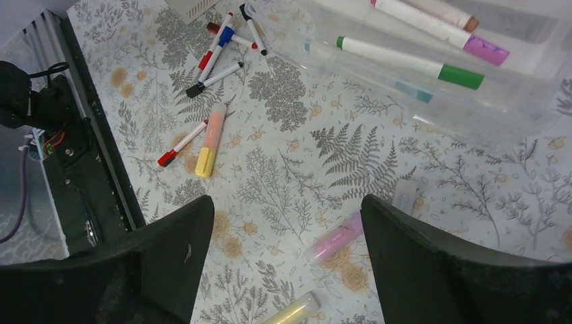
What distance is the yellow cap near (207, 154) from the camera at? 43.7 centimeters.
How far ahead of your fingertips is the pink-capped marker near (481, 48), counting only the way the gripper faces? 13.0 centimeters.
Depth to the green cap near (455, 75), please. 22.5 centimeters.
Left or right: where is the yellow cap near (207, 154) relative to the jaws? Left.
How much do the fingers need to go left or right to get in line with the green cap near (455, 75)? Right 13.0 centimeters.
